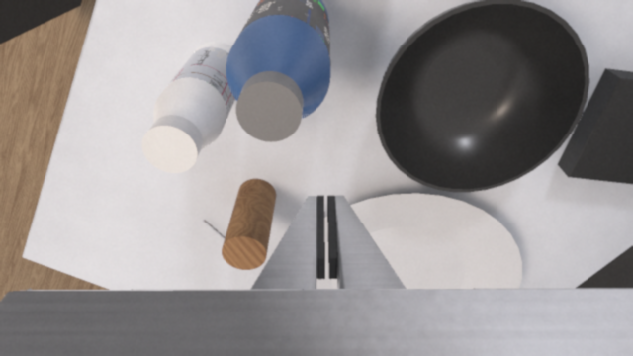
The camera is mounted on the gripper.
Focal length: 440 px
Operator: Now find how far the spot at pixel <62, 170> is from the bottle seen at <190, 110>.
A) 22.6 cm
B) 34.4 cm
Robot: A)
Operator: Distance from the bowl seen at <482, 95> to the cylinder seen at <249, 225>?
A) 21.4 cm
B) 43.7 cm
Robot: A)
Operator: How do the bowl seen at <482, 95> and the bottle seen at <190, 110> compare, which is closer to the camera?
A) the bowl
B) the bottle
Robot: B)
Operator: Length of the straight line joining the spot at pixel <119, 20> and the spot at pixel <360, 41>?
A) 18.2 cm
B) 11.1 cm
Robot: A)
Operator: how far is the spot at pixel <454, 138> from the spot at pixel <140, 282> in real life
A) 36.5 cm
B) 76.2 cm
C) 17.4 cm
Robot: A)
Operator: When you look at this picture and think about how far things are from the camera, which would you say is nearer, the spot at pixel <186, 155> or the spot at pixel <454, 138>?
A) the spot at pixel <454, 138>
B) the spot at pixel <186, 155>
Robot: B)
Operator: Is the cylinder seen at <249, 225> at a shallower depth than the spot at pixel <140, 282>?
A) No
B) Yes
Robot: B)
